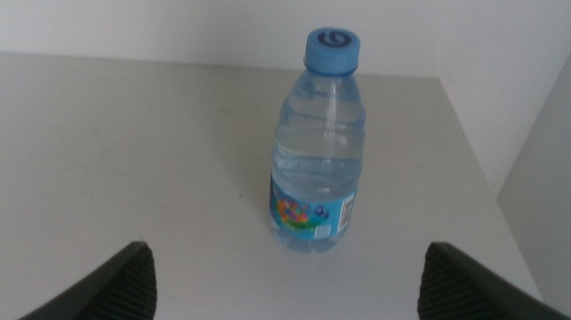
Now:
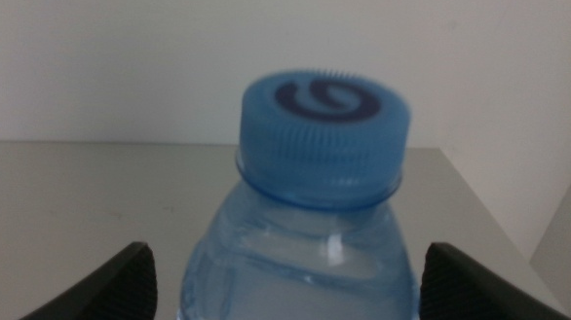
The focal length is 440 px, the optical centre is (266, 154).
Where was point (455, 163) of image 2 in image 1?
[450, 90]
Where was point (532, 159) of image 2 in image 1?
[510, 88]
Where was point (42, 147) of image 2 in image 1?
[173, 71]
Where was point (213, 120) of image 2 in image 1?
[280, 56]
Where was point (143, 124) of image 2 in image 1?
[234, 57]
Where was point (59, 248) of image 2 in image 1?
[196, 126]
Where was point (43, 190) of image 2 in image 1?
[180, 96]
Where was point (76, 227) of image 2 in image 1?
[202, 116]
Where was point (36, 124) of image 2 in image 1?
[168, 56]
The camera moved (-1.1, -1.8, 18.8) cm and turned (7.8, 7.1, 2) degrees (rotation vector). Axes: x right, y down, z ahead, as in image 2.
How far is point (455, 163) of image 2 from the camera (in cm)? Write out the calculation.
Same point in image 1: (450, 90)
Lens distortion: small
Without the rotation = (450, 90) rotated by (-7.8, -7.1, -2) degrees = (386, 147)
Disparity in x = 386 - 455 = -69 px
Pixels from centre = 386 - 266 = 120 px
Depth = (focal length × move right - pixels from centre × move ahead) / disparity = (440 × (-1.1) - 120 × 18.8) / (-69) = (-484 - 2256) / (-69) = -2740 / (-69) = 39.7 cm
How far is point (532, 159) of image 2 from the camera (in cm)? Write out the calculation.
Same point in image 1: (510, 88)
Lens distortion: small
Without the rotation = (510, 88) rotated by (-7.8, -7.1, -2) degrees = (439, 143)
Disparity in x = 439 - 532 = -93 px
Pixels from centre = 439 - 266 = 173 px
Depth = (focal length × move right - pixels from centre × move ahead) / disparity = (440 × (-1.1) - 173 × 18.8) / (-93) = (-484 - 3252.4) / (-93) = -3736.4 / (-93) = 40.2 cm
